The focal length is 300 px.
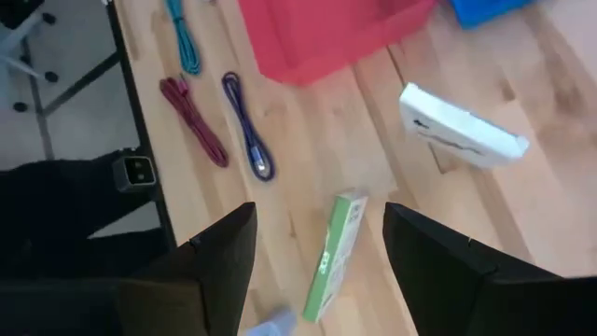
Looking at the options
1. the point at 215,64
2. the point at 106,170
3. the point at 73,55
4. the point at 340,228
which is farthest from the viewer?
the point at 73,55

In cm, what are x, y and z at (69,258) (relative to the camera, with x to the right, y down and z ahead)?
(-40.3, 16.3, 53.4)

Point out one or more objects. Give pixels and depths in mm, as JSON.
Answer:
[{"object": "green packet", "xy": [332, 254], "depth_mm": 259}, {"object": "whitish block", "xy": [463, 133], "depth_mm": 225}]

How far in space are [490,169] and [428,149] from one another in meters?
0.058

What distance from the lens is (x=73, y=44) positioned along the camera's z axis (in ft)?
1.806

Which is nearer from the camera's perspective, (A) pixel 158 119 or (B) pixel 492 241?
(B) pixel 492 241

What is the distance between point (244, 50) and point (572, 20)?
34.0 centimetres

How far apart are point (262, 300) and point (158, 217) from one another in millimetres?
200

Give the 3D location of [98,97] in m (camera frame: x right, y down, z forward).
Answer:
(-0.339, -0.118, 0.516)

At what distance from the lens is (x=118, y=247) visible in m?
0.485

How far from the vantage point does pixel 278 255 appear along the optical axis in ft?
1.233

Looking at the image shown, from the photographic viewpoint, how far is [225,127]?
0.410 meters

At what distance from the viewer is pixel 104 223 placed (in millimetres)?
500

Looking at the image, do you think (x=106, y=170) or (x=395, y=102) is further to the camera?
(x=106, y=170)

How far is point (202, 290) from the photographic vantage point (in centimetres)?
5.7

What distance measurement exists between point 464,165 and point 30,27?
32.02 inches

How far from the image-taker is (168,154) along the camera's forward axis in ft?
1.474

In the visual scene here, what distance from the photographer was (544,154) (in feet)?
0.893
